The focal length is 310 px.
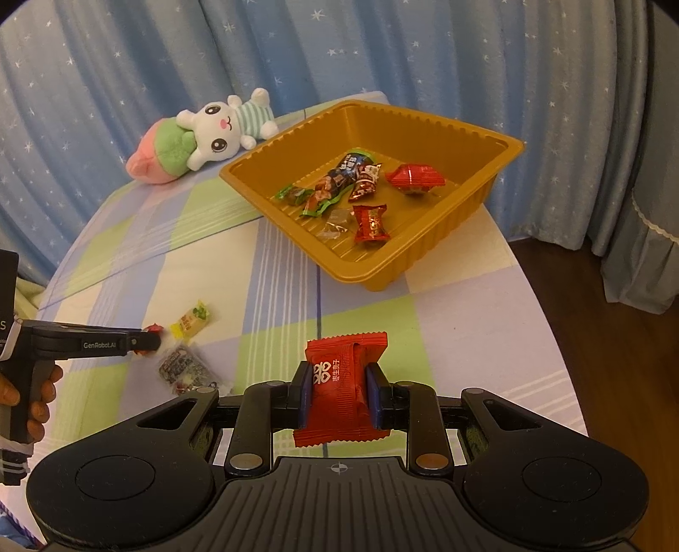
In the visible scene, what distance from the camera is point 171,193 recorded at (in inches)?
21.00

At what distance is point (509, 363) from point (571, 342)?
98.2 centimetres

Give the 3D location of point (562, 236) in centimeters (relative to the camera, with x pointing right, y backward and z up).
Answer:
(91.3, -104.8, 23.4)

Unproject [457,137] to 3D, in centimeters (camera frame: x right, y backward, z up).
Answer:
(12.1, -27.8, 15.8)

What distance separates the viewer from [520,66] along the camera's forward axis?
1.993 feet

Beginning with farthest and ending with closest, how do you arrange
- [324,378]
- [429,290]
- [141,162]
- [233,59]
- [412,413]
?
1. [233,59]
2. [141,162]
3. [429,290]
4. [324,378]
5. [412,413]

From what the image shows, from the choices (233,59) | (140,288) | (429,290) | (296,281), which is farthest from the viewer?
(233,59)

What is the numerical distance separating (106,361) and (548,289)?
1.294 metres

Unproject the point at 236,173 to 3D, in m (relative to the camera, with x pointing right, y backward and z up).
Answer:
(-0.123, -0.354, 0.146)

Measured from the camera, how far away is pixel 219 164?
21.38 inches

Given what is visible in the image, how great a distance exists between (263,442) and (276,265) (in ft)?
0.858

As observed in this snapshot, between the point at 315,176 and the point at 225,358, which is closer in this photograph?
the point at 225,358

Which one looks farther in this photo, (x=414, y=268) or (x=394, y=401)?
(x=414, y=268)

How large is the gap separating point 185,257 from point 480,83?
30.57 inches

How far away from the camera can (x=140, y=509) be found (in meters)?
0.037

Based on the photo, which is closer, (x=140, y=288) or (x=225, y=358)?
(x=225, y=358)

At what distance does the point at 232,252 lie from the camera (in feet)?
1.147

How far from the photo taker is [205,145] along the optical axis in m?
0.507

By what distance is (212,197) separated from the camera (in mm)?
456

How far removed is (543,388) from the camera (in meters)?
0.169

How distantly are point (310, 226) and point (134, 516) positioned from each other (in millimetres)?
316

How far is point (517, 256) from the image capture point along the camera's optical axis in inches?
44.98

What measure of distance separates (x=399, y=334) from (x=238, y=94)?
0.714 metres
